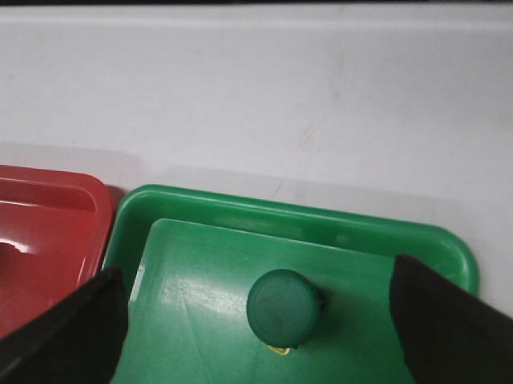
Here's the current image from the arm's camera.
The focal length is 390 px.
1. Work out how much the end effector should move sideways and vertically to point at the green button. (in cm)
1.2 centimeters right and 5.9 centimeters down
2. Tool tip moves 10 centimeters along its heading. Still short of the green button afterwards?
no
